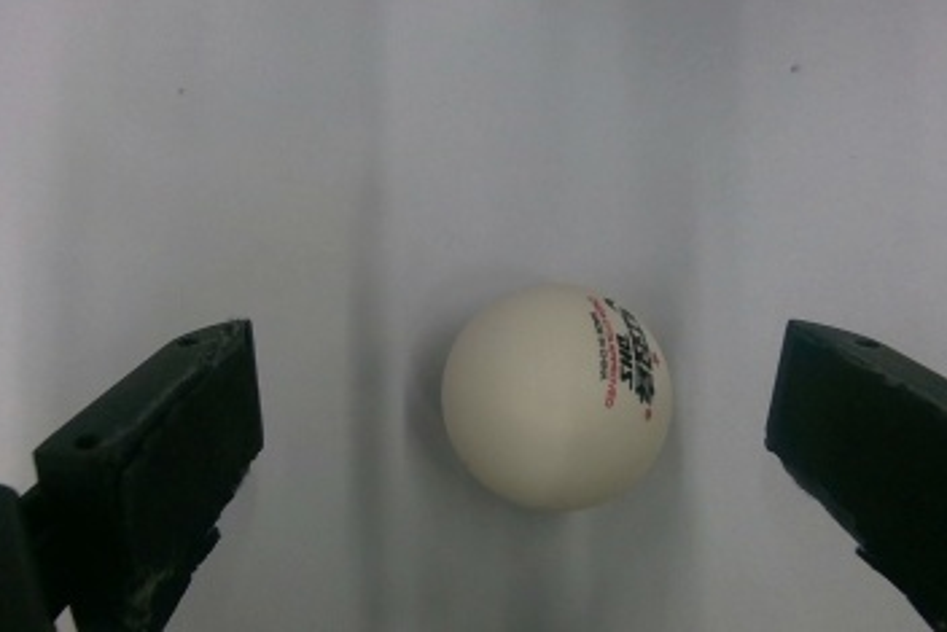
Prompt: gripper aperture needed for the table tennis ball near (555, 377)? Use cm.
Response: 3.9 cm

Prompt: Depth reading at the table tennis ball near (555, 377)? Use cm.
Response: 9.1 cm

